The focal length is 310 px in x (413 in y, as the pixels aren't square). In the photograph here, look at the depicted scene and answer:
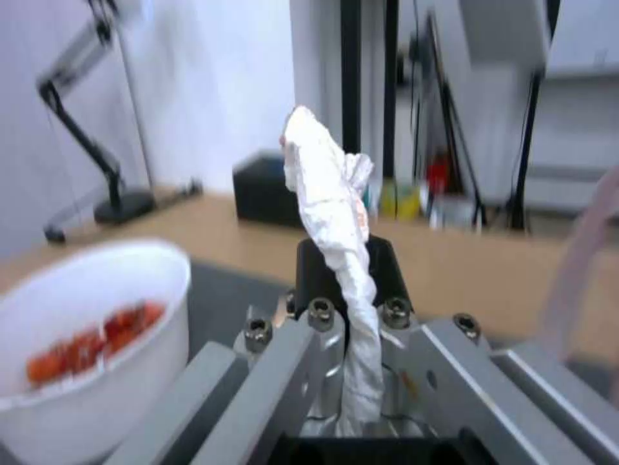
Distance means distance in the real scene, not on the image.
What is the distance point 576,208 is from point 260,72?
9.088 ft

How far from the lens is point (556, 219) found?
98.85 inches

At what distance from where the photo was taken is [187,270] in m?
0.397

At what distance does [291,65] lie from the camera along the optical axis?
714 mm

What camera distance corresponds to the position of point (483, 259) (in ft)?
1.879

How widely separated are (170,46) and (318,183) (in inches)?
36.14

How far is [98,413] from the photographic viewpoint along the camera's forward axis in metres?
0.289

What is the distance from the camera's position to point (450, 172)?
2599 mm

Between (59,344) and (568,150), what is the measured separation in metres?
3.069

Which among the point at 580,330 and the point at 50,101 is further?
the point at 50,101

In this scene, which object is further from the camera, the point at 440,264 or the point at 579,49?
the point at 579,49

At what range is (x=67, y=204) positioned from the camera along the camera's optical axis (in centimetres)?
107.0

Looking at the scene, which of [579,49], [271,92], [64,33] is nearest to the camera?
[271,92]

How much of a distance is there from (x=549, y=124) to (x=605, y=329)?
8.229 feet

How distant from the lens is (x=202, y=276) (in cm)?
59.7

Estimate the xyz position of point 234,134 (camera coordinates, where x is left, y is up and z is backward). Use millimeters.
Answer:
(203, 198, -845)

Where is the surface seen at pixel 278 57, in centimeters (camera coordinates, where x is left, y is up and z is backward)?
(7.2, 30.2, -72.2)
